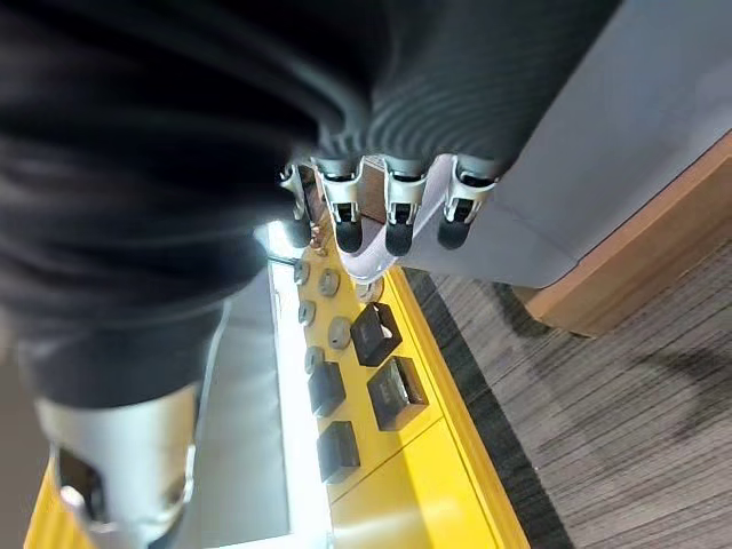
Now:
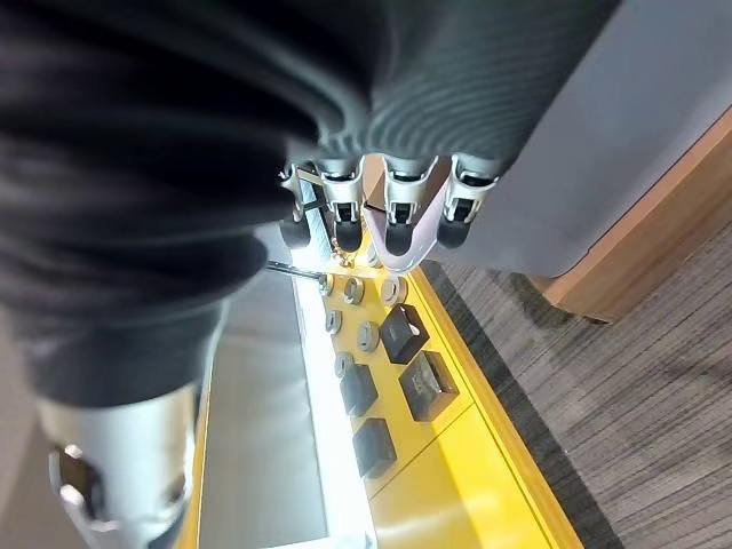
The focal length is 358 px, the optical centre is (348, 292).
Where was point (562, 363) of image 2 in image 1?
[539, 375]
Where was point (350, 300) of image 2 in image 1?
[324, 291]
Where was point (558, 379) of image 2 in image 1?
[534, 391]
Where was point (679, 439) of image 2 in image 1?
[656, 469]
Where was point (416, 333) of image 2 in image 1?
[389, 335]
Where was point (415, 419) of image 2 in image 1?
[381, 428]
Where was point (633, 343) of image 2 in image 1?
[615, 362]
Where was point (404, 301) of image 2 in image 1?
[378, 299]
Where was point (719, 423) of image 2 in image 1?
[700, 456]
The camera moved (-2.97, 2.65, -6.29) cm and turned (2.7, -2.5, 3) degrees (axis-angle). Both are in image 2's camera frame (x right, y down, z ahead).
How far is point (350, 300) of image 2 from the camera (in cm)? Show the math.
In image 1: (324, 291)
Lens distortion: small
Without the rotation = (324, 291) rotated by (-2.7, 2.5, -3) degrees = (340, 309)
Shift in x = 340 - 350 = -10 px
Pixels from centre = 340 - 348 = -8 px
Depth = (focal length * move right - pixels from centre * move ahead) / shift = (358 * (-2.97) - (-8) * (-6.29)) / (-10) = (-1063.26 - 50.32) / (-10) = -1113.58 / (-10) = 111.4 cm
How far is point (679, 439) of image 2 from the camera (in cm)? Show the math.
In image 1: (656, 469)
Lens distortion: small
Without the rotation = (656, 469) rotated by (-2.7, 2.5, -3) degrees = (703, 480)
Shift in y = 480 - 439 = 41 px
Pixels from centre = 480 - 292 = 188 px
Depth = (focal length * move down - pixels from centre * move ahead) / shift = (358 * 2.65 - 188 * (-6.29)) / 41 = (948.7 - (-1182.52)) / 41 = 2131.22 / 41 = 52.0 cm
